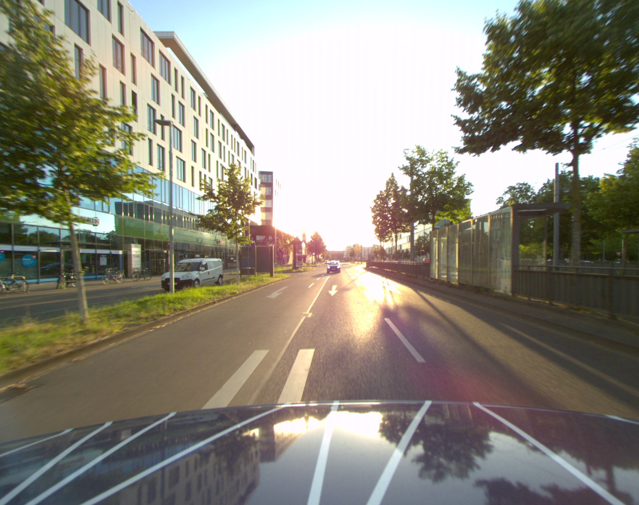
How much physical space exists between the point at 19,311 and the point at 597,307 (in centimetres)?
1717

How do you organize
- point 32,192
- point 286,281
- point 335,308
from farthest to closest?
point 286,281
point 335,308
point 32,192

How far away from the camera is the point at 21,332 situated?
644cm

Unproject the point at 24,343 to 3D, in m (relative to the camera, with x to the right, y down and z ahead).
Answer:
(-5.64, 1.77, 5.55)

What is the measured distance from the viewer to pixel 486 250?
9108 millimetres

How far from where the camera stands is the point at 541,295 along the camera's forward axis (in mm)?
6259

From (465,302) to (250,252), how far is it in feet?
55.4

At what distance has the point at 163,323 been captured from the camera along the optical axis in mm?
7533

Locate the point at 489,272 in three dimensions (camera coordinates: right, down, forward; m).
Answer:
(5.63, 0.66, 8.59)

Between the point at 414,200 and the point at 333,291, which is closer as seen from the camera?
the point at 333,291

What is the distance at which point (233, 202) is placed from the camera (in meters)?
16.3

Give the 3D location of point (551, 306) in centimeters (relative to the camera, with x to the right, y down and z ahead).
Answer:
(547, 127, 598)

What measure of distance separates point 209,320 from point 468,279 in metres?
9.33

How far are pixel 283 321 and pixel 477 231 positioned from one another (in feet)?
25.0

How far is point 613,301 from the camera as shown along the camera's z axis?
452 cm

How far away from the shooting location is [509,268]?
7435 mm

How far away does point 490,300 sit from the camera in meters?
8.30

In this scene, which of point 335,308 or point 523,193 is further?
point 523,193

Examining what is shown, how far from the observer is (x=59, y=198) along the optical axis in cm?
651

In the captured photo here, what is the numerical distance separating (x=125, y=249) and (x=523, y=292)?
1183 inches

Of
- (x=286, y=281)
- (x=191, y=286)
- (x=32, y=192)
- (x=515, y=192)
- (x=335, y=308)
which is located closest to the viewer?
(x=32, y=192)

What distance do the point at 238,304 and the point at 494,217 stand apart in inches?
385

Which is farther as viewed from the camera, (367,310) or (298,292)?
(298,292)
